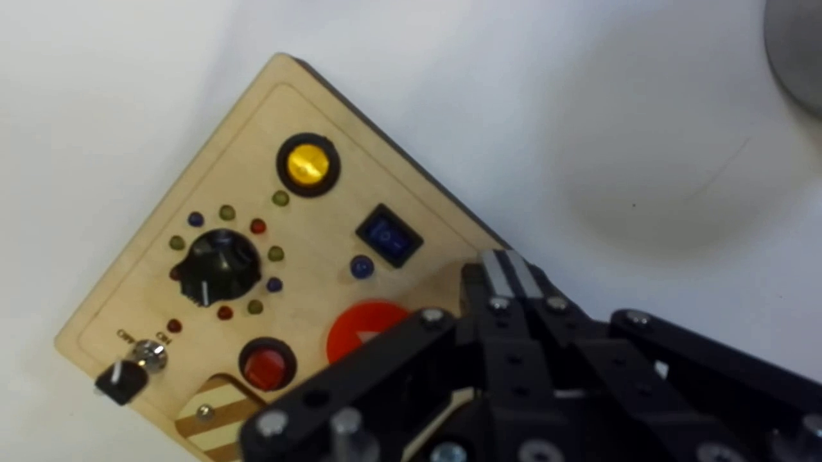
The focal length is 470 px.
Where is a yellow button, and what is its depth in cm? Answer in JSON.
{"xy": [308, 164], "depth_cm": 16.3}
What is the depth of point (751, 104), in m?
0.18
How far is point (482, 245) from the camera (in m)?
0.17
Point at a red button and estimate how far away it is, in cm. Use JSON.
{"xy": [264, 367], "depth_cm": 17.6}
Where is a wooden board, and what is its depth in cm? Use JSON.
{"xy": [314, 273], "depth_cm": 17.3}
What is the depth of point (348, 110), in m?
0.16
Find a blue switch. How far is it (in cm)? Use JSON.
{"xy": [390, 235], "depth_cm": 16.8}
